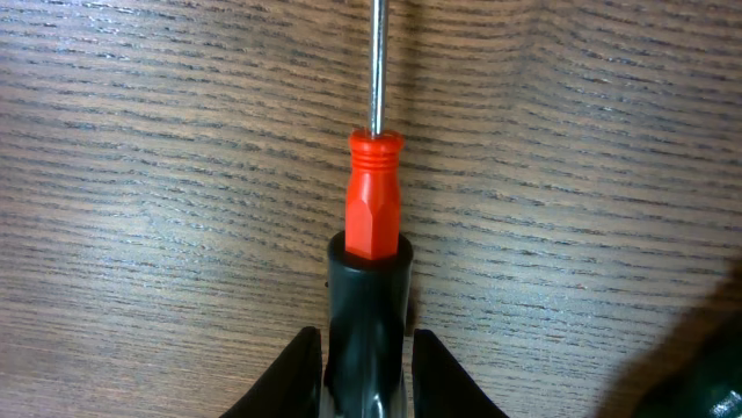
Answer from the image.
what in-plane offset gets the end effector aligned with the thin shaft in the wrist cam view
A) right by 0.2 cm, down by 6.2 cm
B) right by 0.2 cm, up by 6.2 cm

B)

